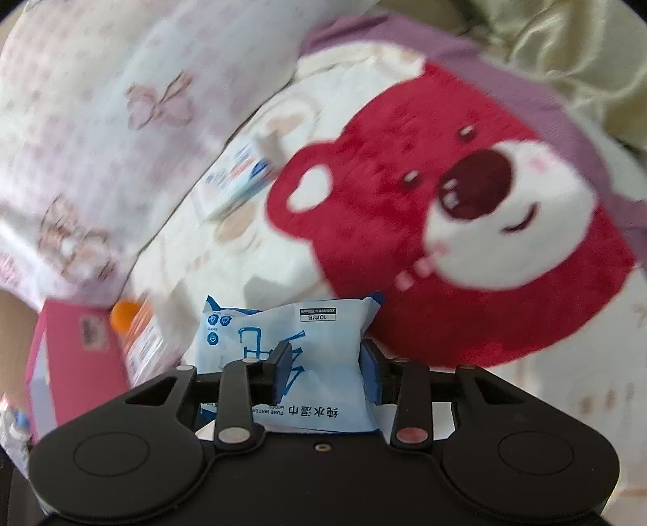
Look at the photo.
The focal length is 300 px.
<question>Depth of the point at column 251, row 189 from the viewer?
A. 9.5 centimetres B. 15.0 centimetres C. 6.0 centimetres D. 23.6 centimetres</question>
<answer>D. 23.6 centimetres</answer>
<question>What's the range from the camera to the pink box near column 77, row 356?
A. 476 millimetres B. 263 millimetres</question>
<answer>B. 263 millimetres</answer>
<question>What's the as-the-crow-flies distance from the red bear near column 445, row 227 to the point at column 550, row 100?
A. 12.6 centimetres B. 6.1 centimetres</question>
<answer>A. 12.6 centimetres</answer>
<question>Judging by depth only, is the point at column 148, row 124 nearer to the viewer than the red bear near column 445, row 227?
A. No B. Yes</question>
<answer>A. No</answer>
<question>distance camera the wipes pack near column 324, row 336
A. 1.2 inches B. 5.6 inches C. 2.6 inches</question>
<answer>B. 5.6 inches</answer>
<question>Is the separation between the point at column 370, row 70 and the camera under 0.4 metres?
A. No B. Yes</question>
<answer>B. Yes</answer>
